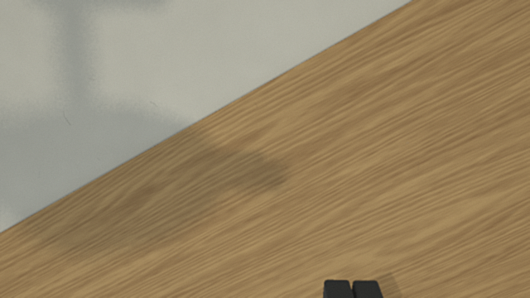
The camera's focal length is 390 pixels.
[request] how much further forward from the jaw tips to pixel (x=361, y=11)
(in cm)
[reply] 13.3 centimeters.
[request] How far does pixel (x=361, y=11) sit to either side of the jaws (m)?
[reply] 0.025 meters to the right.
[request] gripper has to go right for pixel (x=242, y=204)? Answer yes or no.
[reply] No.
